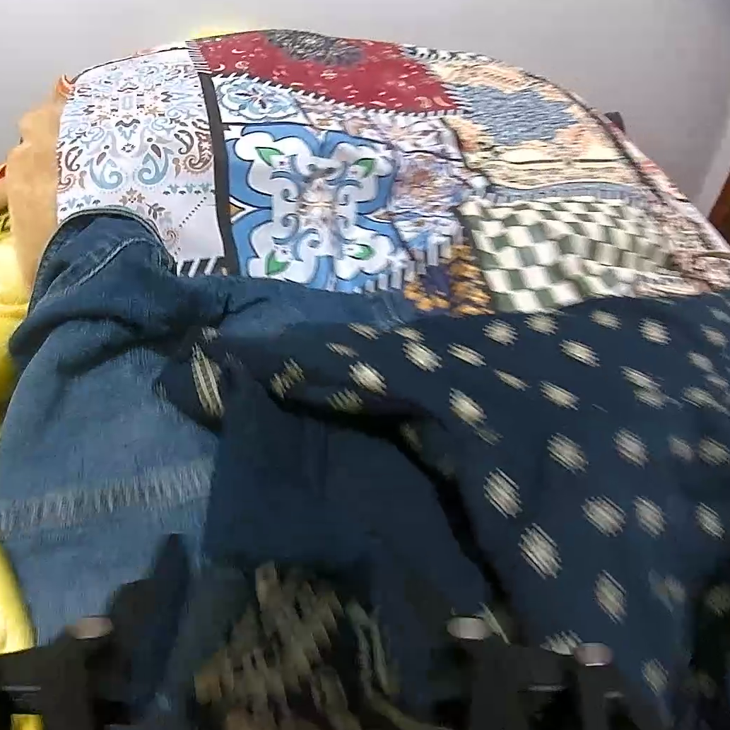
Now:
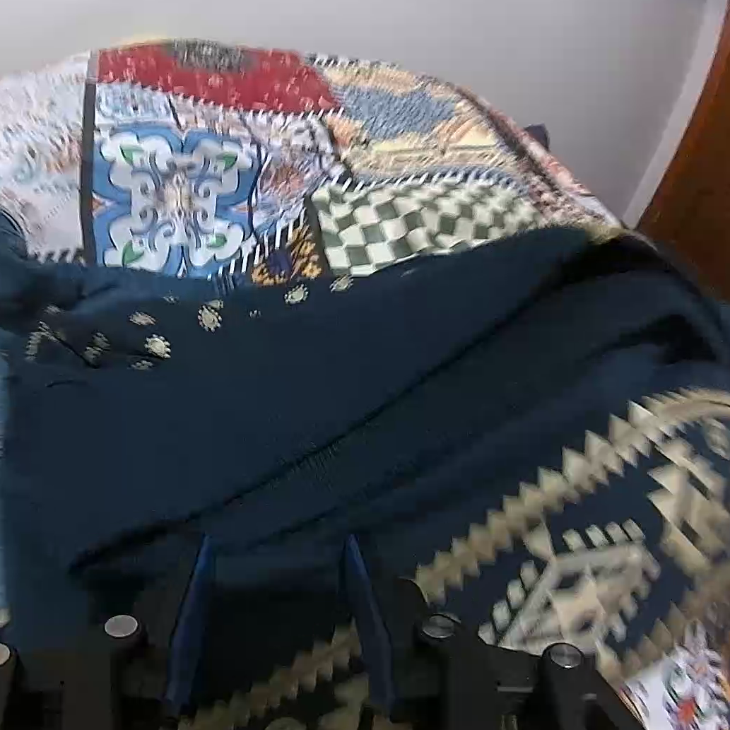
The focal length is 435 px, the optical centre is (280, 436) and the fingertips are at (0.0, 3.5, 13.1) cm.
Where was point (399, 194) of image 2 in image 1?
[546, 214]
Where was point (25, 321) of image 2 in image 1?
[176, 343]
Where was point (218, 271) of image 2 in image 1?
[367, 285]
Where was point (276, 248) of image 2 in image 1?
[432, 265]
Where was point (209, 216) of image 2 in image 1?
[350, 224]
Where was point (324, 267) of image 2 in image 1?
[489, 292]
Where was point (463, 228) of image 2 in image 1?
[607, 253]
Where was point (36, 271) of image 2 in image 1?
[187, 287]
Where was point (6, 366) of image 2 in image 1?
[161, 396]
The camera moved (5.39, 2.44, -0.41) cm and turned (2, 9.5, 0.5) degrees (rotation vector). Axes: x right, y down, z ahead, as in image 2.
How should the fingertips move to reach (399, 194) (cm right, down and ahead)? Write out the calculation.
In image 1: (546, 214)
Lens distortion: too large to triangulate
Depth: about 25.1 cm
Right of the camera: about 8.0 cm
Down from the camera: about -16.2 cm
Offset = (right, down, depth) - fingertips = (8.0, -16.2, 25.1) - (0.0, 3.5, 13.1) = (8.0, -19.7, 12.0) cm
Between the fingers? no
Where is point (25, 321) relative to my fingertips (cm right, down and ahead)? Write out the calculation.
In image 1: (176, 343)
Lens distortion: too large to triangulate
Depth: about 20.4 cm
Right of the camera: about -14.0 cm
Down from the camera: about -6.4 cm
Offset = (right, down, depth) - fingertips = (-14.0, -6.4, 20.4) - (0.0, 3.5, 13.1) = (-14.0, -9.9, 7.3) cm
Between the fingers? no
